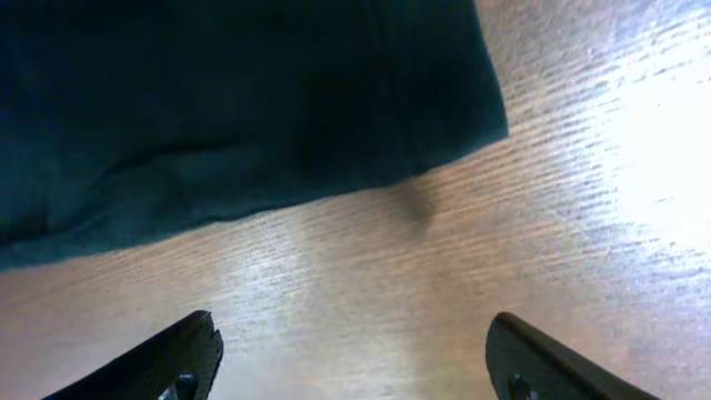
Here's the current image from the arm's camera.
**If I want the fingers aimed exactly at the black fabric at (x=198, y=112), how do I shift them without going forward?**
4.7cm left; 4.9cm up

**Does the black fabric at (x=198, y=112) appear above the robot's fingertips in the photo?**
yes

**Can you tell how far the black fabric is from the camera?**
11.0cm

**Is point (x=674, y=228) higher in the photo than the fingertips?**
yes

